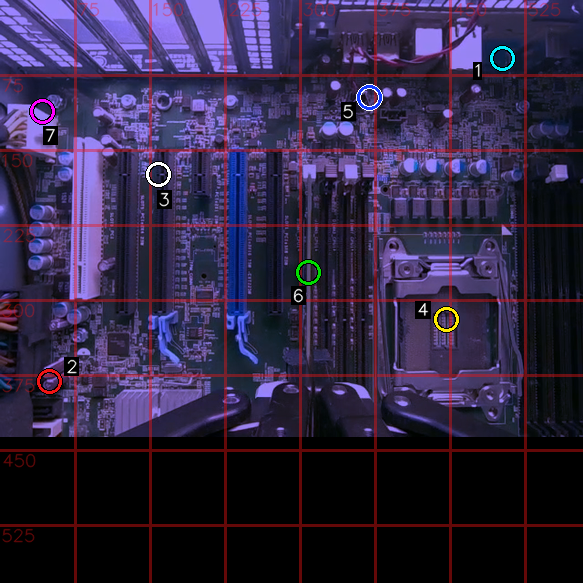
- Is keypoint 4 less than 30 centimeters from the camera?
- Yep
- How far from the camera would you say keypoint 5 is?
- 20.6 centimeters
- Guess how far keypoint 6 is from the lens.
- 19.8 centimeters
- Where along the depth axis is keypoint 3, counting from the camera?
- 19.6 centimeters
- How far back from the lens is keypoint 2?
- 18.6 centimeters
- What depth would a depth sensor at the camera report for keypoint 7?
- 18.8 centimeters
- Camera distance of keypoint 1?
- 20.6 centimeters
